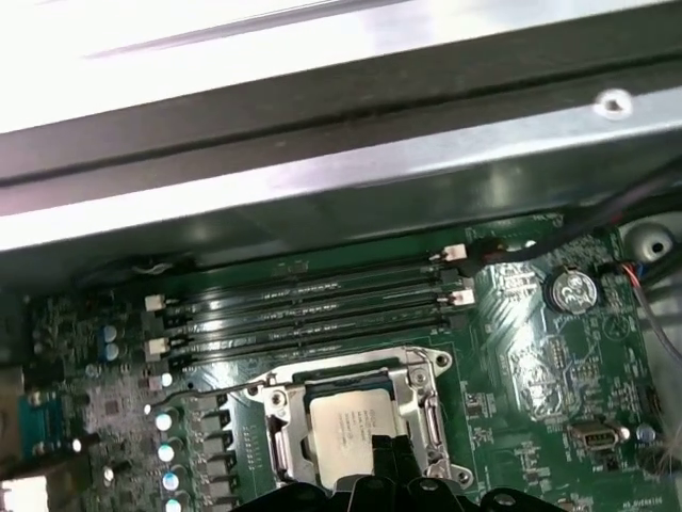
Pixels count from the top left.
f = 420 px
Work out whether the point at 291,152 or the cpu cover near 425,403 is the more distant one. Answer: the cpu cover near 425,403
farther from camera: the point at 552,204 or the case wall near 321,160? Answer: the point at 552,204
Of the point at 325,382 and the point at 16,190, which sits deeper in the scene? Answer: the point at 325,382
Depth ordering question: the point at 437,445 in front of the point at 236,154 relative to the camera? Answer: no
Depth reading at the point at 220,128 in metres? Answer: 0.064 m
Tell me how far it is between the case wall near 321,160 and the cpu cover near 425,403. [metres] Answer: 0.163 m
Tell me the distance between the point at 16,190 and the point at 437,445. [metres] Answer: 0.189 m
